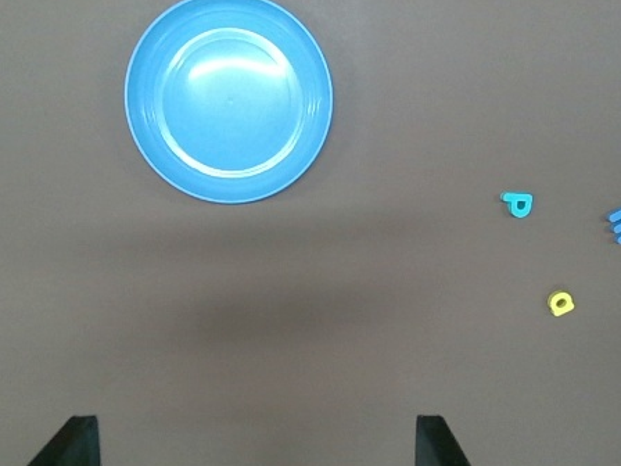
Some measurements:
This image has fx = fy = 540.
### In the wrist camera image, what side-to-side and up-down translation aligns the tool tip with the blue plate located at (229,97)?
5 centimetres left / 15 centimetres up

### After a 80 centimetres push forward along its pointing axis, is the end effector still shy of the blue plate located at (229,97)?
no

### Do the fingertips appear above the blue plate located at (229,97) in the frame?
no

